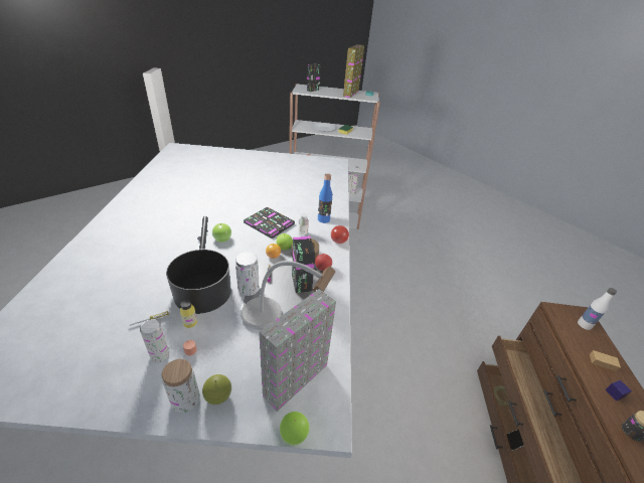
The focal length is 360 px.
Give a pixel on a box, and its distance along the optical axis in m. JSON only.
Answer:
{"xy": [306, 258], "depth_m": 1.184}

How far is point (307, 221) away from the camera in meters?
1.503

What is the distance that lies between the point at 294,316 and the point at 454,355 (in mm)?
1728

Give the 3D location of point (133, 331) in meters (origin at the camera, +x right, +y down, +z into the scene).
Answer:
(-0.584, 0.279, 1.100)

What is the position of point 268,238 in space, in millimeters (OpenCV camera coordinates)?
(-229, -11, 1514)

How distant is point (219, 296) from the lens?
3.852 feet

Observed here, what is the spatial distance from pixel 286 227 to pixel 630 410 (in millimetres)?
1514

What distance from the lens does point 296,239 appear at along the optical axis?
4.014 ft

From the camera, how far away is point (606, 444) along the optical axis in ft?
4.148

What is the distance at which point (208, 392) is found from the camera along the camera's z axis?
0.903m

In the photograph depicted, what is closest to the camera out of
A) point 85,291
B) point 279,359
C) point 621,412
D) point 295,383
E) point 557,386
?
point 279,359

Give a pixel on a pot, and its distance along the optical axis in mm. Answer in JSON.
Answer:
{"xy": [199, 276], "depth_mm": 1304}

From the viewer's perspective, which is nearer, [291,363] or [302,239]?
[291,363]

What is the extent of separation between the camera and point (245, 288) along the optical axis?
1.220 meters

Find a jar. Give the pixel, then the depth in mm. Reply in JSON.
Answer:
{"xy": [247, 274], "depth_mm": 1180}

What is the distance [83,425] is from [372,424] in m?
1.384

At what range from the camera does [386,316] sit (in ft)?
7.967

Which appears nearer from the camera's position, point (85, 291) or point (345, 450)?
point (345, 450)

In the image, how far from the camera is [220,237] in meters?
1.433

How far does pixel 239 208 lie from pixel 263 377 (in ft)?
3.138
